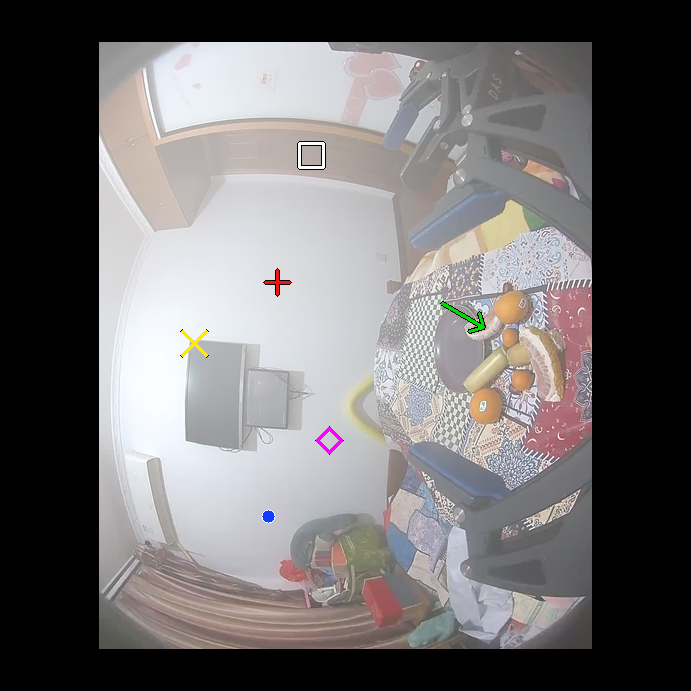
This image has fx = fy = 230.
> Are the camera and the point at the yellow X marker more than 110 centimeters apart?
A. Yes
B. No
A.
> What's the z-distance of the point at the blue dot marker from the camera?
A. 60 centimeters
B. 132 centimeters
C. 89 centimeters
B.
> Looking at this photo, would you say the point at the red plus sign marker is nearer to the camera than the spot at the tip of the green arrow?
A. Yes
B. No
B.
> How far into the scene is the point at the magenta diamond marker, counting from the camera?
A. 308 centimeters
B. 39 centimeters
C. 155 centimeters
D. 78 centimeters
C.
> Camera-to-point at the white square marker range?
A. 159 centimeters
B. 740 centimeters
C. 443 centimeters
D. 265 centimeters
A.
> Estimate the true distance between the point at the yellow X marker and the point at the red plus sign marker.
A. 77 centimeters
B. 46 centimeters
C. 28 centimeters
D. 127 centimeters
A.
